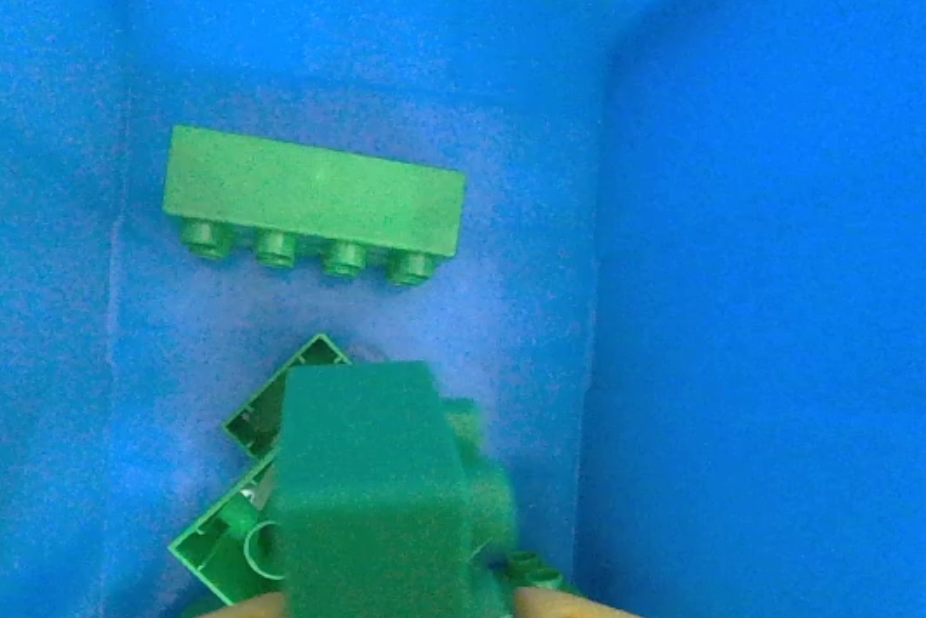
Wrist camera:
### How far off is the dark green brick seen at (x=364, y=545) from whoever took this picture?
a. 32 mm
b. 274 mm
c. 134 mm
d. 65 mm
d.

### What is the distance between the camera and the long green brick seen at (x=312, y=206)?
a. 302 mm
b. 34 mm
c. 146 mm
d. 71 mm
c.

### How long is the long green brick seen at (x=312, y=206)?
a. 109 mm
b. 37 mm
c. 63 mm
c.

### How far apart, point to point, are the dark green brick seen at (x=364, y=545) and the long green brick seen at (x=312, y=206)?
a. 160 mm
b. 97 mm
b.

